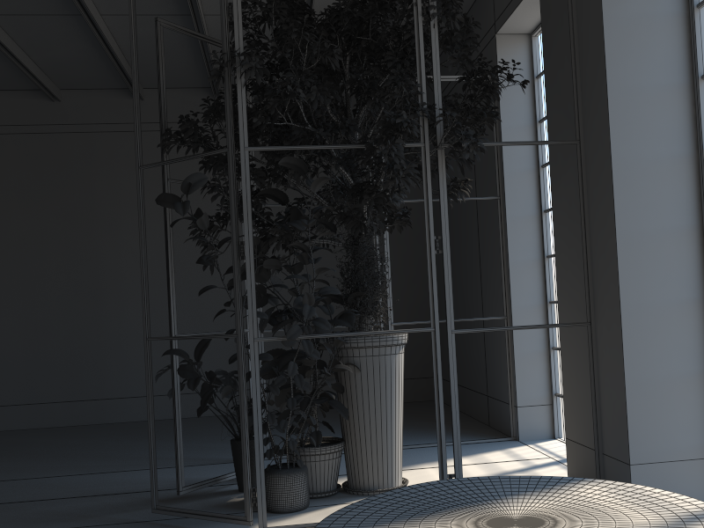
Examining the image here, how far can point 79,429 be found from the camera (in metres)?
9.71

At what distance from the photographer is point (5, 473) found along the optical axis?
7008mm

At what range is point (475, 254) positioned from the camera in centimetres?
829

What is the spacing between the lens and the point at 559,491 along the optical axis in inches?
141

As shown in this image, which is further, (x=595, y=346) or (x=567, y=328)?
(x=567, y=328)

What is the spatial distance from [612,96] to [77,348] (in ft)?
25.6

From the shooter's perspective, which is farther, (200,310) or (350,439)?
(200,310)

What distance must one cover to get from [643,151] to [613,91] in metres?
0.39

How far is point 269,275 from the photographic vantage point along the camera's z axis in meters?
5.56

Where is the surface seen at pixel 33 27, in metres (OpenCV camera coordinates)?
(-3.24, -2.40, 8.17)

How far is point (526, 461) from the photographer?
6.11m

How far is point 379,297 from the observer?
5.59 metres

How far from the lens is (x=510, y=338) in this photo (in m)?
7.16

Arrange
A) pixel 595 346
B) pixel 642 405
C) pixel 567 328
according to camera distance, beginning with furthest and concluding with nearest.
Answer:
pixel 567 328, pixel 595 346, pixel 642 405

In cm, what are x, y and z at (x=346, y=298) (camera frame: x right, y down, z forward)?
(-4, 25, 554)

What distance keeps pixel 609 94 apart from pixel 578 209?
0.79m

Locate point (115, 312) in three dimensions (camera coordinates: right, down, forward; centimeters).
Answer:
(-304, 63, 1019)

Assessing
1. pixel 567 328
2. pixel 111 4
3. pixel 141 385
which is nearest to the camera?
pixel 567 328

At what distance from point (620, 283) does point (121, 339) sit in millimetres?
7370

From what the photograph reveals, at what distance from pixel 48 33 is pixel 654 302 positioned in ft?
22.3

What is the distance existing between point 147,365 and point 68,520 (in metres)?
1.19

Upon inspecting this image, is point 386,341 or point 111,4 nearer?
point 386,341

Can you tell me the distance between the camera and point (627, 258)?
4.42 meters
